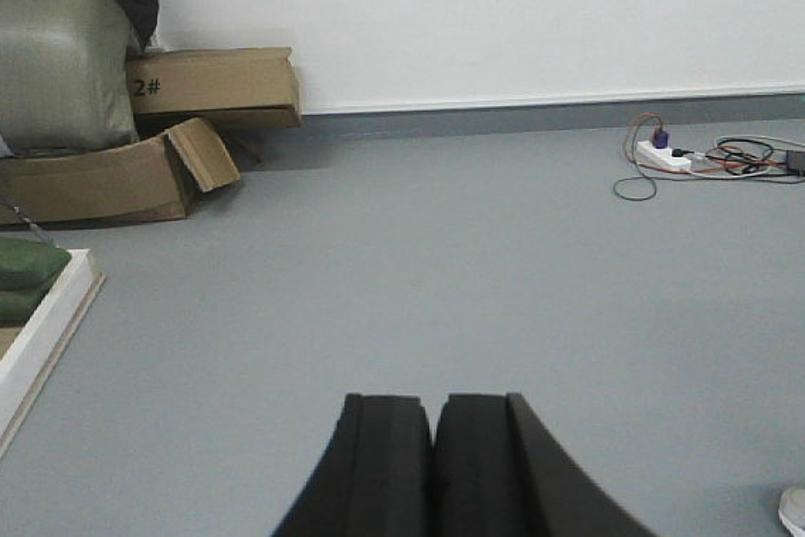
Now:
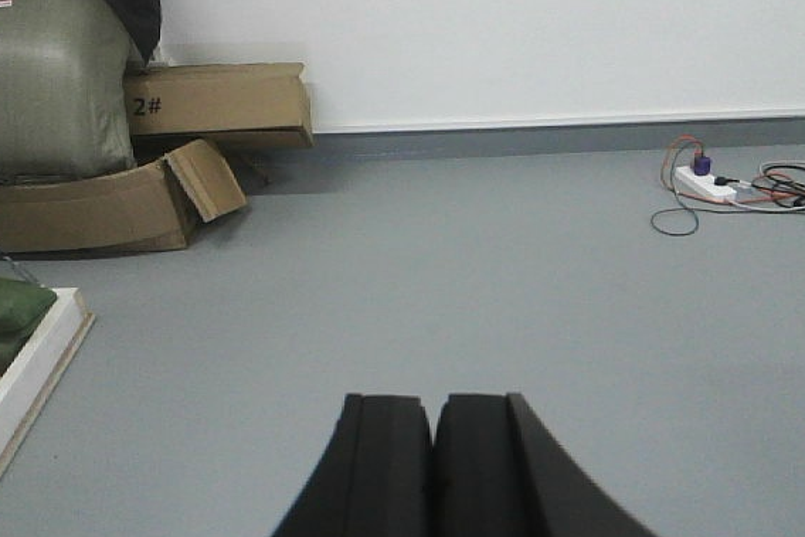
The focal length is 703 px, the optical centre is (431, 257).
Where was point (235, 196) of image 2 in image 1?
[230, 171]
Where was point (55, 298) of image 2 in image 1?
[70, 257]
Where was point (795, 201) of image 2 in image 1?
[745, 169]
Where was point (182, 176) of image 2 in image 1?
[181, 150]
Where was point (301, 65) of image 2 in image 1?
[289, 49]
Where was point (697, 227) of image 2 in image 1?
[655, 193]
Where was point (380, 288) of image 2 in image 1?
[366, 249]
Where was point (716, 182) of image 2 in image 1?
[673, 153]
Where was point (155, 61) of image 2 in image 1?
[152, 47]
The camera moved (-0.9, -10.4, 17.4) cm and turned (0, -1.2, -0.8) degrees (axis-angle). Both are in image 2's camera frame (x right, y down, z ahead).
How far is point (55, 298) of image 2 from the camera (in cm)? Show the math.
Same point in image 1: (70, 257)
Lens distortion: small
Corrected for the turn = (70, 257) rotated by (0, 1.2, 0.8) degrees = (88, 252)
Parallax in y = 252 - 298 = -46 px
Pixels from centre = 252 - 257 = -5 px
Depth = (focal length * move down - pixels from centre * move ahead) / parallax = (703 * (-10.4) - (-5) * 17.4) / (-46) = (-7311.2 - (-87)) / (-46) = -7224.2 / (-46) = 157.0 cm
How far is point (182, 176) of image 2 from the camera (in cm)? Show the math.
Same point in image 1: (181, 150)
Lens distortion: small
Corrected for the turn = (181, 150) rotated by (0, 1.2, 0.8) degrees = (199, 147)
Parallax in y = 147 - 176 = -29 px
Pixels from centre = 147 - 257 = -110 px
Depth = (focal length * move down - pixels from centre * move ahead) / parallax = (703 * (-10.4) - (-110) * 17.4) / (-29) = (-7311.2 - (-1914)) / (-29) = -5397.2 / (-29) = 186.1 cm
